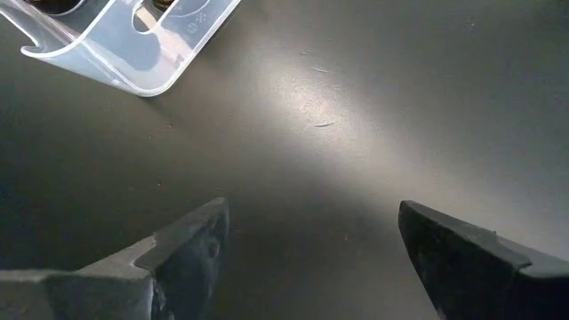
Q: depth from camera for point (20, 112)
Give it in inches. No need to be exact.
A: Looks like 9 inches.
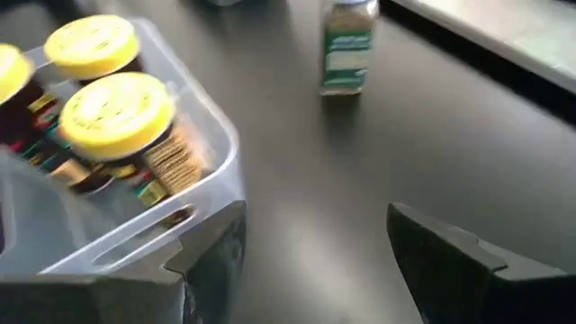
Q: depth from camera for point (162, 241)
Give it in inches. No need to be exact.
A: Looks like 7 inches.
